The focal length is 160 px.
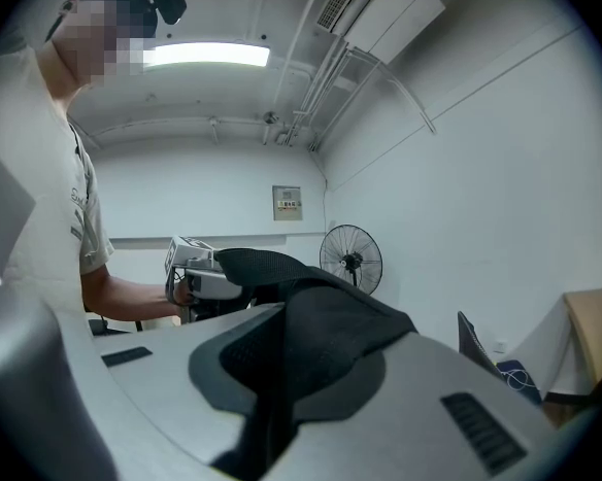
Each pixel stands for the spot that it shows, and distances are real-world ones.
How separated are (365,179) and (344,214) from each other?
1.937 feet

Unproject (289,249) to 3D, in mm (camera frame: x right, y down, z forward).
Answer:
(-178, 141, 2340)

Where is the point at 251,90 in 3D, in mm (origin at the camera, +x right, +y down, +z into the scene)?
(-616, -1883, 1393)

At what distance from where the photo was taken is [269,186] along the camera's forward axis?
225.3 cm

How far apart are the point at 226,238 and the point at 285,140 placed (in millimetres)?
1847

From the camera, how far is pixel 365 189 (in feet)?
5.76

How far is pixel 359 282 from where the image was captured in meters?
1.60

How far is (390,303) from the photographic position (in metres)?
1.52

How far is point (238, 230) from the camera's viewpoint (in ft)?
6.69

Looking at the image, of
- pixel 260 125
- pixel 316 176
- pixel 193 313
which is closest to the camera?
pixel 193 313

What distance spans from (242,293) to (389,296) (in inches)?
70.55

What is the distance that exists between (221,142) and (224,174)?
592 mm

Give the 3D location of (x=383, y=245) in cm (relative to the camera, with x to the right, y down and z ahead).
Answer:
(89.6, 6.4, 158.2)

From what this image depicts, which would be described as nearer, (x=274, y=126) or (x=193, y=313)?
(x=193, y=313)

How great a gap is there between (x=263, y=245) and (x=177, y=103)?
92.80 inches

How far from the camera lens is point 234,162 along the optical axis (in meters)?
2.07

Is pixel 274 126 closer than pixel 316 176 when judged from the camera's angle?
Yes

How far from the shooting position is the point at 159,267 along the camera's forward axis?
5.436ft

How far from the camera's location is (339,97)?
167.7cm

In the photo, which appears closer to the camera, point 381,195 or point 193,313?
point 193,313

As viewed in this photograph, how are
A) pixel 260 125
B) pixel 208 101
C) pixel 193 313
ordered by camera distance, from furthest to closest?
pixel 260 125, pixel 208 101, pixel 193 313

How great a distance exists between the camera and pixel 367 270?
1494mm

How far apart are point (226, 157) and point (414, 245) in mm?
2661
